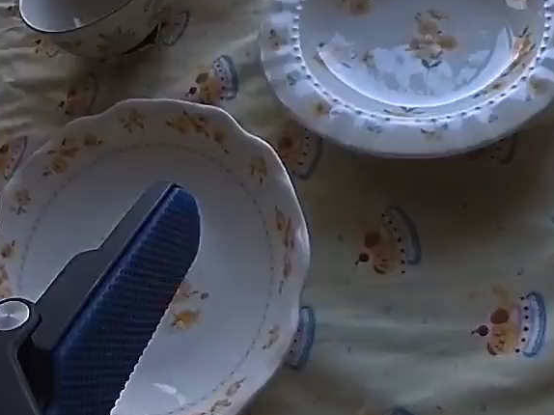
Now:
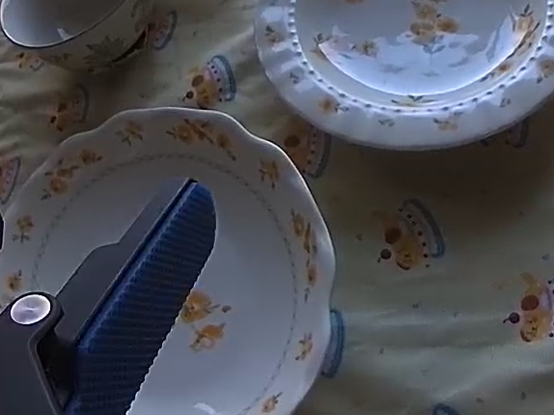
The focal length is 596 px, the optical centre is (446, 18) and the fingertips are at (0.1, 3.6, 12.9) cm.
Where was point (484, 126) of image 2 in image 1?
[470, 140]
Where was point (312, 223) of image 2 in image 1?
[292, 219]
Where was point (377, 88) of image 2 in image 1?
[371, 96]
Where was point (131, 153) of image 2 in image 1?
[130, 140]
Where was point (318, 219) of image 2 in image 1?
[299, 215]
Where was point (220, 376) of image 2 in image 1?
[189, 359]
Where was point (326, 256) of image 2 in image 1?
[302, 250]
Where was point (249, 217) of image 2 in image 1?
[234, 209]
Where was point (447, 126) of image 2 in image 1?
[432, 137]
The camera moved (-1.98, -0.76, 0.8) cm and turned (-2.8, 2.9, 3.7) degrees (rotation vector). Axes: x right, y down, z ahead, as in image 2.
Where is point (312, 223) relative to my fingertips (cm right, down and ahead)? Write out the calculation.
Same point in image 1: (292, 219)
Lens distortion: large, but it has little effect on this depth
Corrected for the turn = (292, 219) rotated by (2.8, -2.9, -3.7) degrees = (274, 200)
Disparity in x = 274 − 312 = -38 px
Pixels from centre = 274 − 446 = -172 px
Depth = (focal length × move right − pixels from centre × move ahead) / disparity = (596 × (-1.98) − (-172) × 0.8) / (-38) = (-1180.08 − (-137.6)) / (-38) = -1042.48 / (-38) = 27.4 cm
Right of the camera ≈ -6.6 cm
Down from the camera ≈ 10.0 cm
Offset = (right, down, depth) − fingertips = (-6.6, 10.0, 27.4) − (0.1, 3.6, 12.9) = (-6.7, 6.4, 14.5) cm
Between the fingers? no
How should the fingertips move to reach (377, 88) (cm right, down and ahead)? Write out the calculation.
Same point in image 1: (371, 96)
Lens distortion: small
Corrected for the turn = (371, 96) rotated by (2.8, -2.9, -3.7) degrees = (345, 73)
Disparity in x = 345 − 377 = -32 px
Pixels from centre = 345 − 446 = -101 px
Depth = (focal length × move right − pixels from centre × move ahead) / disparity = (596 × (-1.98) − (-101) × 0.8) / (-32) = (-1180.08 − (-80.8)) / (-32) = -1099.28 / (-32) = 34.4 cm
Right of the camera = (x − centre x) × depth / focal length = (377 − 446) × 34.4 / 596 = -4.0 cm
Down from the camera = (y − centre y) × depth / focal length = (88 − 18) × 34.4 / 596 = 4.0 cm
Offset = (right, down, depth) − fingertips = (-4.0, 4.0, 34.4) − (0.1, 3.6, 12.9) = (-4.1, 0.4, 21.5) cm
Between the fingers? no
